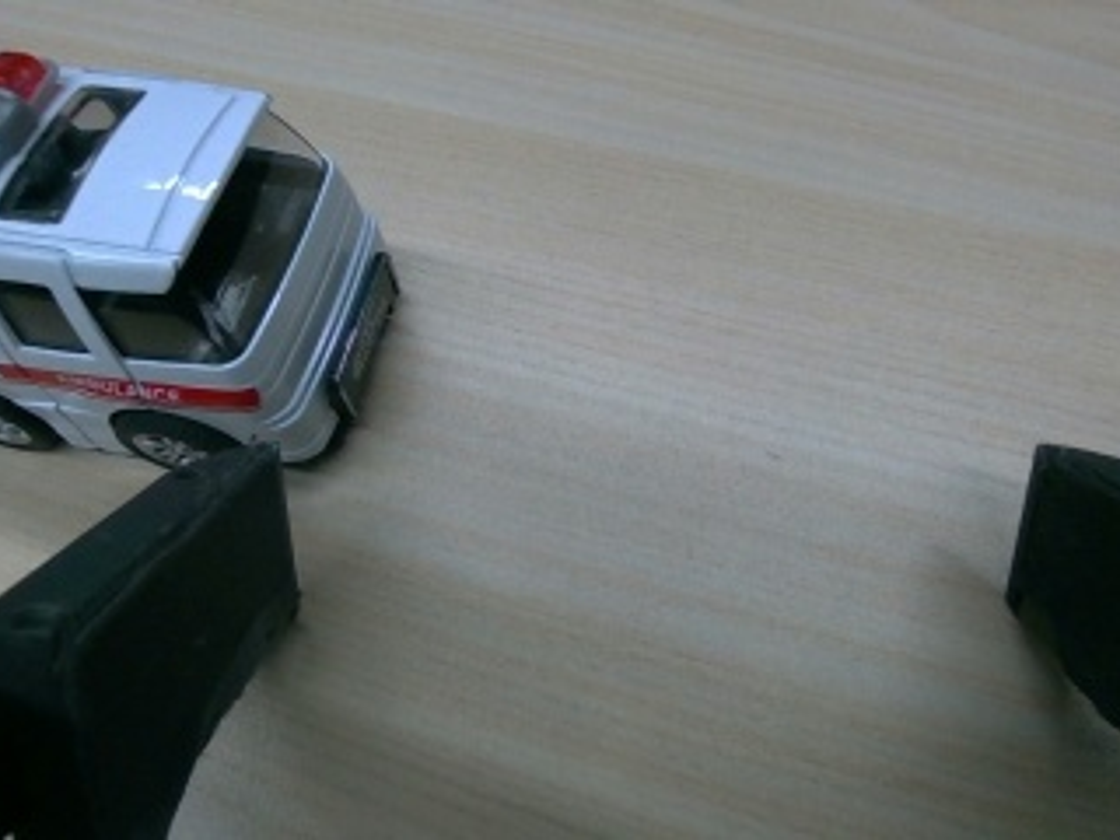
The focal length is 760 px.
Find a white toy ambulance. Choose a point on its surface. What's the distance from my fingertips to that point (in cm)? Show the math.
Where the fingertips would meet: pixel (643, 464), depth ≈ 11.2 cm
White toy ambulance: pixel (120, 264), depth ≈ 7.6 cm
Forward = object depth - fingertip depth = 7.6 - 11.2 = -3.6 cm
Right of the fingertips ≈ -5.5 cm
Down from the fingertips ≈ -2.2 cm
Total distance = sqrt(forward^2 + right^2 + down^2) = sqrt((-3.6)^2 + (-5.5)^2 + (-2.2)^2) = 6.9 cm
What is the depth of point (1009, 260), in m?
0.124
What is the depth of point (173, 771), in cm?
6.2
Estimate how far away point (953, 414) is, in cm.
11.0
